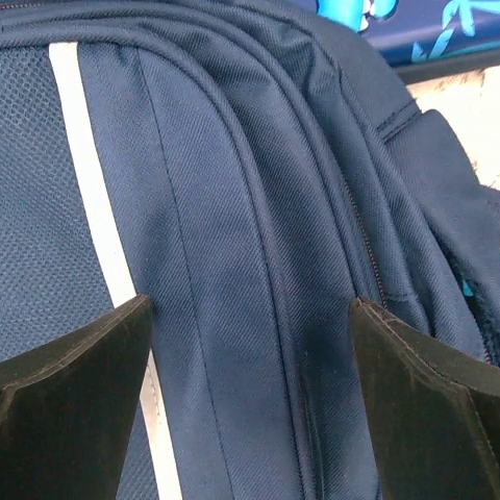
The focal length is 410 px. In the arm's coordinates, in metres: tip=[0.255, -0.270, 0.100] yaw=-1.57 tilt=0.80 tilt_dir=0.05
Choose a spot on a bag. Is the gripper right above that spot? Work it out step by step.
Bag: at (225, 160)
Where the gripper would land: (250, 306)
Offset right in the image ≈ -0.006 m
Offset up in the image ≈ 0.050 m
Image right, in the arm's axes = (cos(yaw), sin(yaw)) = (cos(-1.57), sin(-1.57)) = (0.001, -1.000)
Image up, in the arm's axes = (-sin(yaw), cos(yaw)) = (1.000, 0.001)
Move = offset right × image right + offset up × image up = -0.006 × (0.001, -1.000) + 0.050 × (1.000, 0.001) = (0.050, 0.006) m
Goal = tip + move = (0.255, -0.270) + (0.050, 0.006) = (0.305, -0.264) m
Distance to move = √(0.050² + 0.006²) = 0.050 m
Lined up (within 0.02 m)? 0.050 ≥ 0.02, so no
